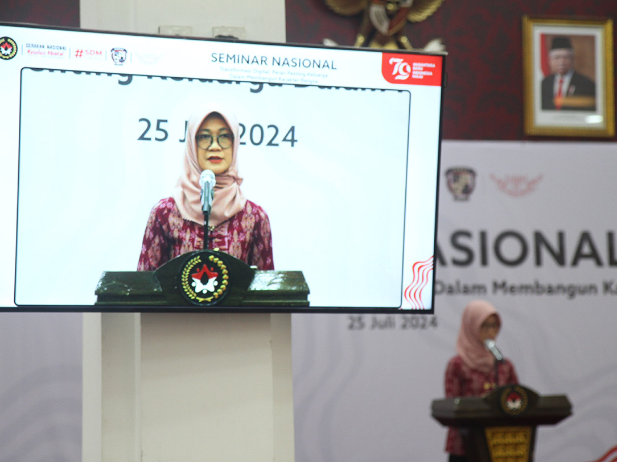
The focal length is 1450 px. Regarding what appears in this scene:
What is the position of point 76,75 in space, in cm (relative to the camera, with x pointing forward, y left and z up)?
(369, 59, 40)

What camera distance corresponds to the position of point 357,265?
4015 millimetres

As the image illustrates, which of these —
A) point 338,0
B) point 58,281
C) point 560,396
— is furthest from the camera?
point 338,0

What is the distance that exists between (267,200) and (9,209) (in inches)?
27.9

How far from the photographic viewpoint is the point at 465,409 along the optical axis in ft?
17.2

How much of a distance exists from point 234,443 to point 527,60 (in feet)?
16.7

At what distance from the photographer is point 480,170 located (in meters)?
8.23

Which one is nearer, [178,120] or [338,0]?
[178,120]

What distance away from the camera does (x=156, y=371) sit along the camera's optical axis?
390 centimetres

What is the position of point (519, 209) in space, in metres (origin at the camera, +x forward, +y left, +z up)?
(8.29, -1.20, 0.12)

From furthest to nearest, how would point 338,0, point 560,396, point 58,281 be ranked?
point 338,0 → point 560,396 → point 58,281

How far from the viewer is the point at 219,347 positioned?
3979mm

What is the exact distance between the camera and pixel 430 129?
163 inches

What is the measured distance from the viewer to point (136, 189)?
12.4ft

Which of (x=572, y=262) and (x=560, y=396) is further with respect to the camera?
(x=572, y=262)

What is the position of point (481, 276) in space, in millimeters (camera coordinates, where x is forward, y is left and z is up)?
(8163, -974, -256)

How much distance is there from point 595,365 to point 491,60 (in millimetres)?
1878

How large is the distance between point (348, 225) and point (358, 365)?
384 centimetres

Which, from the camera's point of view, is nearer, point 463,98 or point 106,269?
point 106,269

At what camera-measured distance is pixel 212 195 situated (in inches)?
147

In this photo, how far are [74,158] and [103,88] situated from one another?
0.64 ft

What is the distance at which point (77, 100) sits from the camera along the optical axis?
12.2 feet

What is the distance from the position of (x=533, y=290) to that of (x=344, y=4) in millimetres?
1947
